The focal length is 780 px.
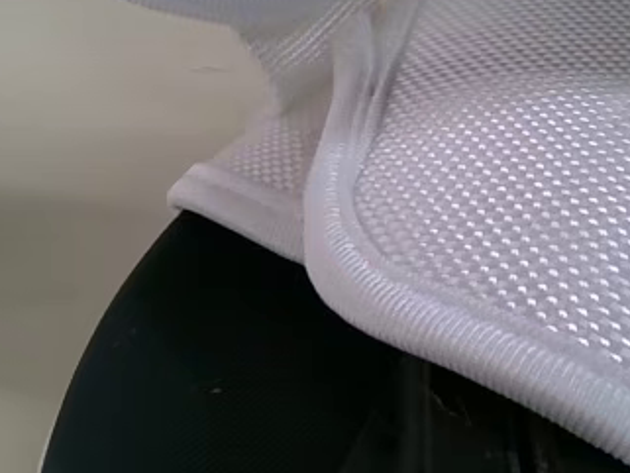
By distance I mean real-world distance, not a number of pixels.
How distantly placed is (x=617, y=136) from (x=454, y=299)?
0.026 meters

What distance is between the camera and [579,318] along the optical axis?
62mm

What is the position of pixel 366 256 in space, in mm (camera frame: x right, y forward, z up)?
(5, 74, -2)

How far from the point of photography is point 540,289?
0.210 ft

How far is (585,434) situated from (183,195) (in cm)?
7.3

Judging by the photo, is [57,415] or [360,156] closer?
[360,156]

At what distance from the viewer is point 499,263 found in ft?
0.217

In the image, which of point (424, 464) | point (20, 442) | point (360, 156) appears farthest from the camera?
point (20, 442)

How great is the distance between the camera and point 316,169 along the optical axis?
3.43 inches

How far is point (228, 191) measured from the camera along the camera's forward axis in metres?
0.107

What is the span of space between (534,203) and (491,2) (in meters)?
0.037

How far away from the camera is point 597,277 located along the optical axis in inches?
2.53

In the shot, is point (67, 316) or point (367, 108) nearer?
point (367, 108)

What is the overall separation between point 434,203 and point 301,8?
38mm

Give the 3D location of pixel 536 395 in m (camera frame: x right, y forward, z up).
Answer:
(0.017, 0.059, -0.013)

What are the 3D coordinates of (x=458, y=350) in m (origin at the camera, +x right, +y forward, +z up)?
(0.012, 0.063, -0.009)

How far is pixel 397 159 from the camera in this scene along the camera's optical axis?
8.2 cm

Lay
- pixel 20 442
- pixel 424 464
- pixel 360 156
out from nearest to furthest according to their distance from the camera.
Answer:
pixel 424 464 → pixel 360 156 → pixel 20 442

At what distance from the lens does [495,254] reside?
0.067 m

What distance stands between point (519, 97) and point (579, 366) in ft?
0.111

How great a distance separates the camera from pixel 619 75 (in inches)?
3.30

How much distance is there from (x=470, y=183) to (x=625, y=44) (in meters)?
0.031

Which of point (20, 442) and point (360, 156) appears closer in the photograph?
point (360, 156)
